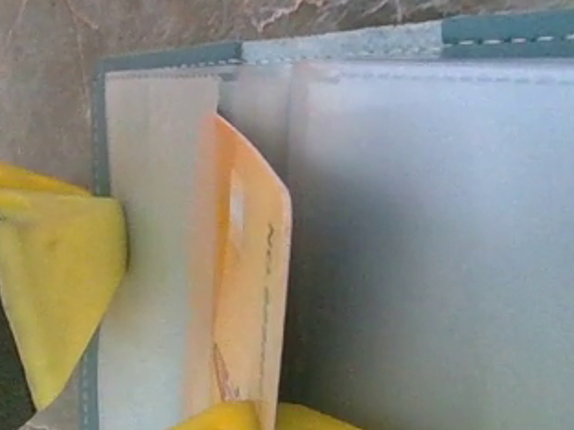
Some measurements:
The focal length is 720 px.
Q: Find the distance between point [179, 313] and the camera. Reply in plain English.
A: I'd estimate 5.5 in.
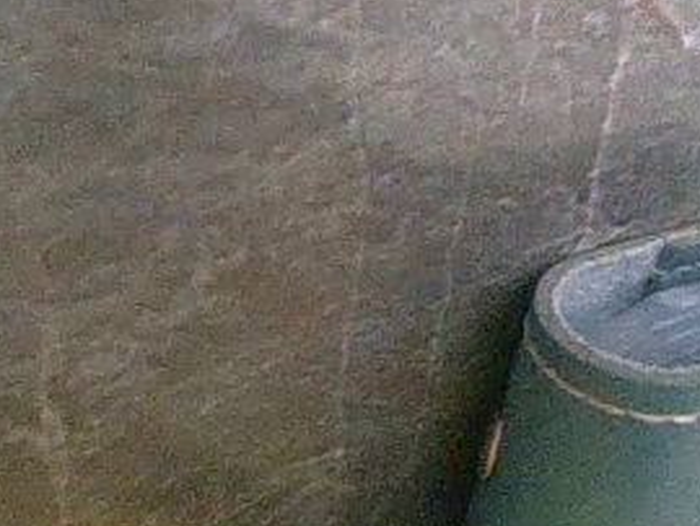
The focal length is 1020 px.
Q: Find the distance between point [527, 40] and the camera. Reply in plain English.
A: I'd estimate 2.9 in.
